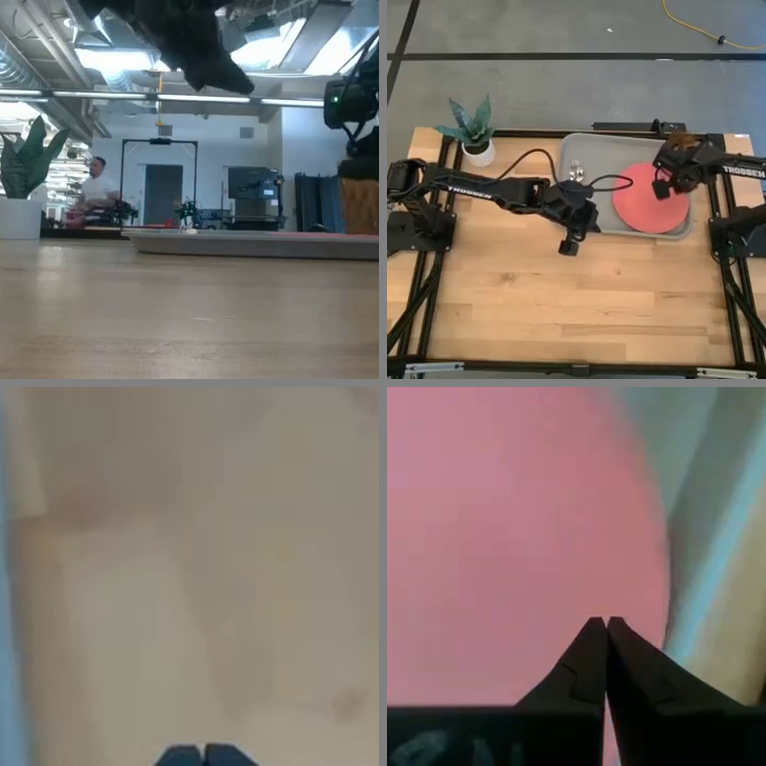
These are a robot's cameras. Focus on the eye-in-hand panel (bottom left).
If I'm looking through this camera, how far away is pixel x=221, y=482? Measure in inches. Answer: Approx. 14.1 inches.
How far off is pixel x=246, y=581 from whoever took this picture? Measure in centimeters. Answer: Approx. 32.9 centimeters.
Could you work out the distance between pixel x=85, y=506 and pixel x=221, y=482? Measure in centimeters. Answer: Approx. 6.1 centimeters.
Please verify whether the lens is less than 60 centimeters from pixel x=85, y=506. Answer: Yep.
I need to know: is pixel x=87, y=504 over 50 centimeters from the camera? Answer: Nope.
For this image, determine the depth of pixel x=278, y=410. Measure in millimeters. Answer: Approx. 382 millimeters.
